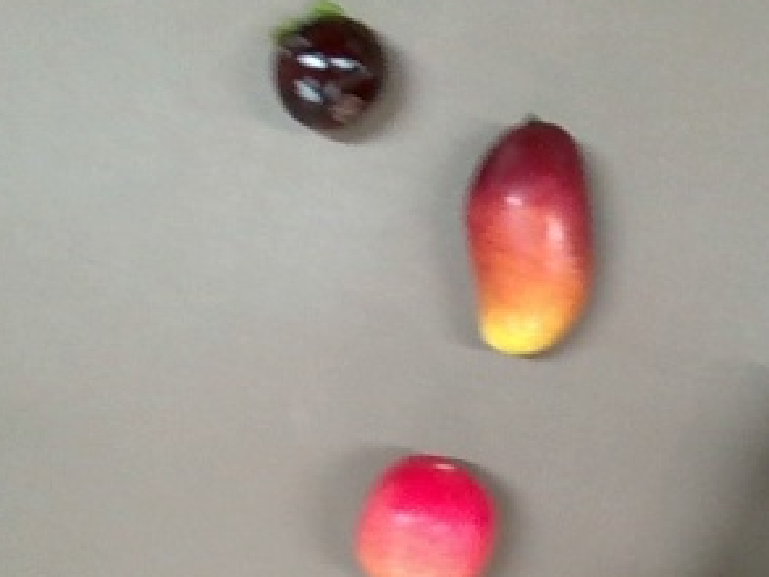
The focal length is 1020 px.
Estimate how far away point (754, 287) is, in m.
0.571
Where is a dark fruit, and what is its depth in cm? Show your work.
Pixel: (329, 59)
Edges: (294, 23), (363, 115)
Apparent size = sqrt((363 - 294)^2 + (115 - 23)^2) = 115 px
Actual size: about 5.7 cm
Depth = focal length * actual size / apparent size = 1020 * 5.7 / 115 = 50.6 cm
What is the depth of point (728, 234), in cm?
56.8
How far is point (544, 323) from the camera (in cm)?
53.5
